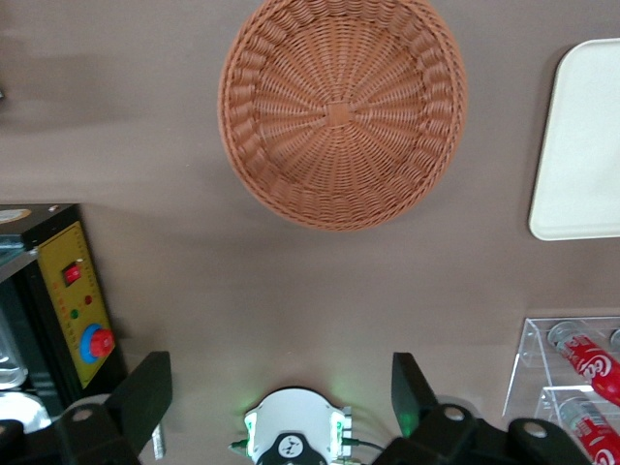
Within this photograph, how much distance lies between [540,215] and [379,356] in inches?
13.50

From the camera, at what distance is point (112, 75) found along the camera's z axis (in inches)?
18.80

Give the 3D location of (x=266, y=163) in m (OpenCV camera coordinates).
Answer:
(-0.062, -0.100, 0.505)

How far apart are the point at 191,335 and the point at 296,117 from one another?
1.328 feet

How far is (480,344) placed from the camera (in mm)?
645

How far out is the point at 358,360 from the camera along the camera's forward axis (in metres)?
0.66

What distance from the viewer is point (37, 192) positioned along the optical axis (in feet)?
1.77

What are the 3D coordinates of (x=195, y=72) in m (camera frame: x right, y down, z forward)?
(-0.149, -0.210, 0.476)

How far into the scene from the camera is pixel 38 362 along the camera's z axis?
0.50m

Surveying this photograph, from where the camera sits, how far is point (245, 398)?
2.295ft

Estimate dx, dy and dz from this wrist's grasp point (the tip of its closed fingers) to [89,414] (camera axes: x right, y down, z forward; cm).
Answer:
(-5.0, -0.3, -5.9)

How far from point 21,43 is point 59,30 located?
52 mm

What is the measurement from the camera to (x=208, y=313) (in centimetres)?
62.3

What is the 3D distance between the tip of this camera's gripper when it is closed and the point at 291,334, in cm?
49.0

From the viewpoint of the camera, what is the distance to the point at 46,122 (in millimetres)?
502

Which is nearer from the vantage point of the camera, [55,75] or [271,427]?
[55,75]

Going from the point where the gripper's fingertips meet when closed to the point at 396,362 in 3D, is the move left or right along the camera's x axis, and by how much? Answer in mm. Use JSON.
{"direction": "right", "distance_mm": 43}

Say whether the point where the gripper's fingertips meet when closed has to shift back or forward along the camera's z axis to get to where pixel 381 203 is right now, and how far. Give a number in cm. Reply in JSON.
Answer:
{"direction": "forward", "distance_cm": 34.4}

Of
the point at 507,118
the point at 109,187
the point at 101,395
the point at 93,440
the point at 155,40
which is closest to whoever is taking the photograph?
the point at 93,440

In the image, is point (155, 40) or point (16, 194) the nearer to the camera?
point (155, 40)

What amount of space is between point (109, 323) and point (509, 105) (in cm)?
69.4

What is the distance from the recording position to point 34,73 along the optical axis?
477 millimetres

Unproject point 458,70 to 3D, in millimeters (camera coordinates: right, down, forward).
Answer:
(164, -188, 419)

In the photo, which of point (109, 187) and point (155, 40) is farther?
point (109, 187)

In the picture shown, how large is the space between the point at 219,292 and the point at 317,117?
314 mm

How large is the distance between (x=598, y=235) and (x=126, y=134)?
69.5 cm

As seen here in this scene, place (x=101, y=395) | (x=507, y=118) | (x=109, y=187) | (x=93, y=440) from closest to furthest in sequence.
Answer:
(x=93, y=440)
(x=507, y=118)
(x=109, y=187)
(x=101, y=395)
